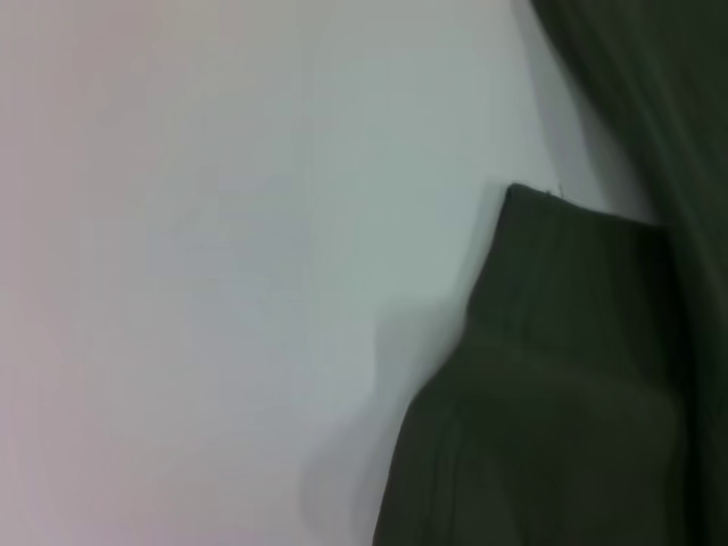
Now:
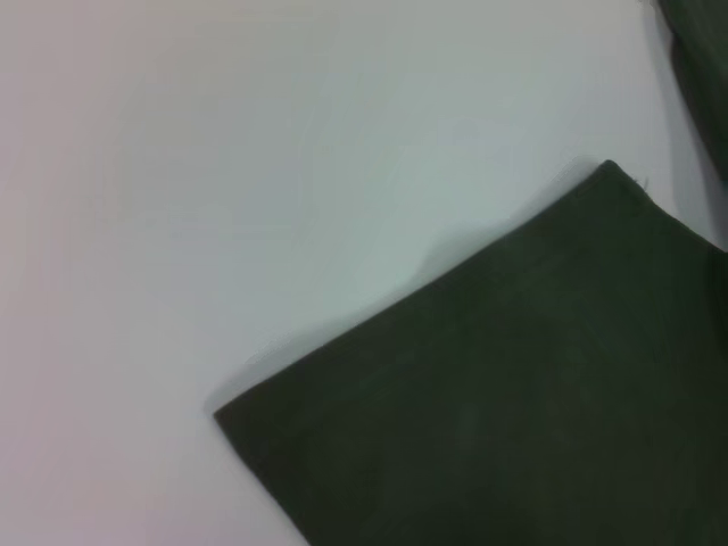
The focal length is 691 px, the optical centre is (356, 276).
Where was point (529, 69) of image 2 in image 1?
[367, 35]
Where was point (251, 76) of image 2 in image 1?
[46, 103]
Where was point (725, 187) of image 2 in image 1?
[597, 126]
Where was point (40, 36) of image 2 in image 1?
out of view
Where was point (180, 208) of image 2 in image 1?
out of view
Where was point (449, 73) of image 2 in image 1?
[276, 56]
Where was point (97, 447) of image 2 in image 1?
out of view
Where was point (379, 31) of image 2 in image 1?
[190, 22]
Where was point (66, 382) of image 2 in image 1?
out of view
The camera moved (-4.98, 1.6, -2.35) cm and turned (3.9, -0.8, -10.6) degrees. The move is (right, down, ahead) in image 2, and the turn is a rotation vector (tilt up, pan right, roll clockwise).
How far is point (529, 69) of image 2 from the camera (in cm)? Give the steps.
In image 1: (367, 35)
Lens distortion: small
Without the rotation = (367, 35) rotated by (-3.9, 0.8, 10.6) degrees = (415, 93)
Parallax in x = 415 − 529 = -114 px
Pixels from centre = 415 − 356 = 59 px
Depth = (focal length × move right − pixels from centre × move ahead) / parallax = (691 × (-4.98) − 59 × (-2.35)) / (-114) = (-3441.18 − (-138.65)) / (-114) = -3302.53 / (-114) = 29.0 cm
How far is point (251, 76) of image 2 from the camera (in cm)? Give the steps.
In image 1: (46, 103)
Lens distortion: small
Without the rotation = (46, 103) rotated by (-3.9, 0.8, 10.6) degrees = (95, 101)
Parallax in x = 95 − 251 = -156 px
Pixels from centre = 95 − 356 = -261 px
Depth = (focal length × move right − pixels from centre × move ahead) / parallax = (691 × (-4.98) − (-261) × (-2.35)) / (-156) = (-3441.18 − 613.35) / (-156) = -4054.53 / (-156) = 26.0 cm
